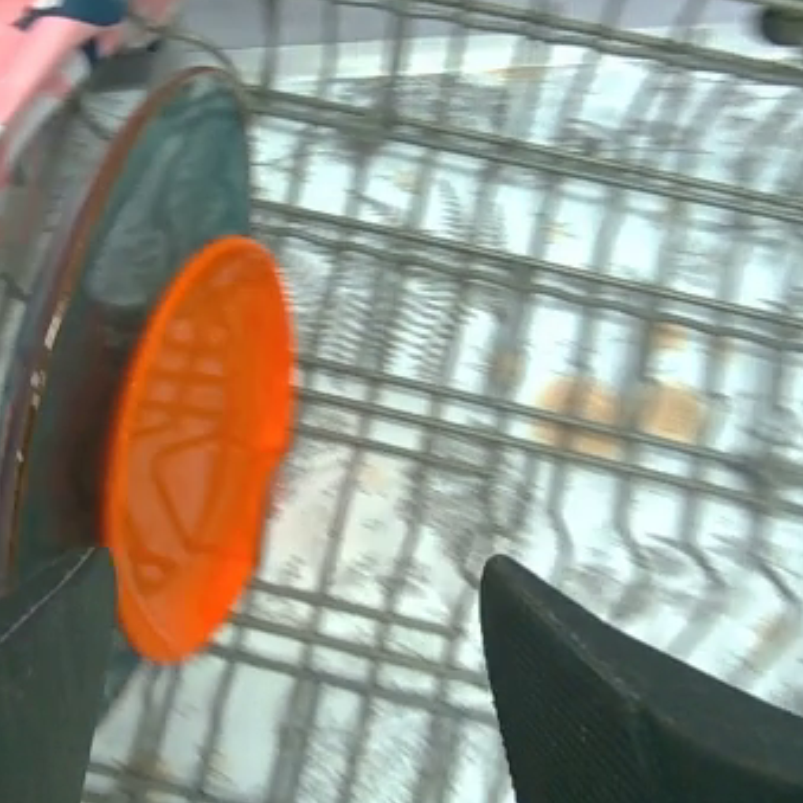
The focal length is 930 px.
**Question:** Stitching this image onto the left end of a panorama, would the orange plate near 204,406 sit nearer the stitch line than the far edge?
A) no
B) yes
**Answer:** A

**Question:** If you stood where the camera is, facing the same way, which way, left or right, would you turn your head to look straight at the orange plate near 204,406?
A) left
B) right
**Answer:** A

